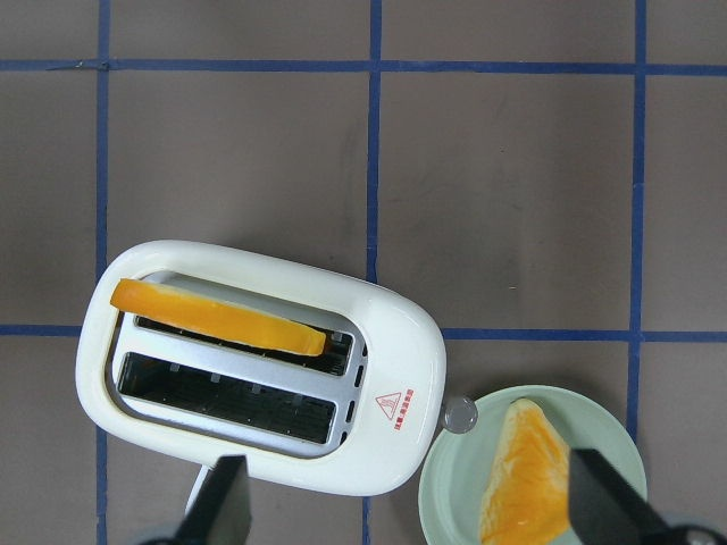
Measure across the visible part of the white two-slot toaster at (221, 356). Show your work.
Actual size ≈ 22.0 cm
Opposite edges: (84, 324), (439, 409)
Apparent size = √((439 − 84)² + (409 − 324)²) = 365 px
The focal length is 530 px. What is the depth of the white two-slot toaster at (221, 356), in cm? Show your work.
Distance = focal length × actual size / apparent size = 530 × 22.0 / 365 = 31.9 cm
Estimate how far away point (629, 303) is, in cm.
47.8
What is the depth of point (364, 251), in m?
0.478
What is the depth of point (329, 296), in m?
0.317
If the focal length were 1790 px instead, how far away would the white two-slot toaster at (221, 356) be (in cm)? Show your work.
Distance = focal length × actual size / apparent size = 1790 × 22.0 / 365 = 107.9 cm
